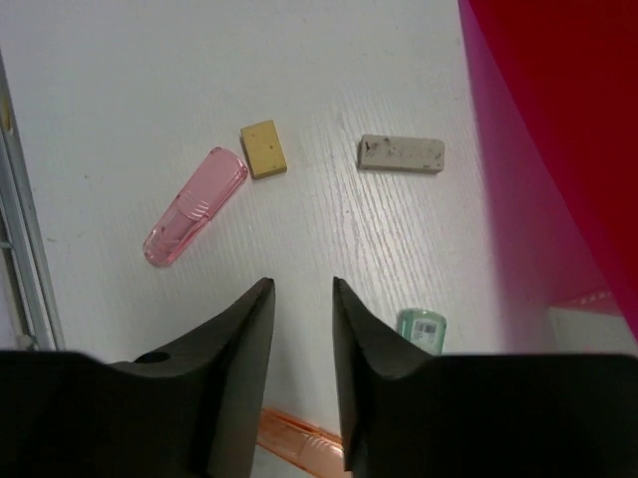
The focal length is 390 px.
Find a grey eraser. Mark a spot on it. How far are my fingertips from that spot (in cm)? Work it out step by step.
Where the fingertips would meet: pixel (302, 288), depth ≈ 14.9 cm
Grey eraser: pixel (420, 154), depth ≈ 25.3 cm
Ahead = object depth − fingertip depth = 25.3 − 14.9 = 10.4 cm
Right of the fingertips ≈ 7.2 cm
Down from the fingertips ≈ -7.5 cm
Distance = √(ahead² + right² + down²) = √(10.4² + 7.2² + (-7.5)²) = 14.7 cm
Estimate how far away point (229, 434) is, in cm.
7.8
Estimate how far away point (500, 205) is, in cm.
26.4
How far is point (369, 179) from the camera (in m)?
0.262
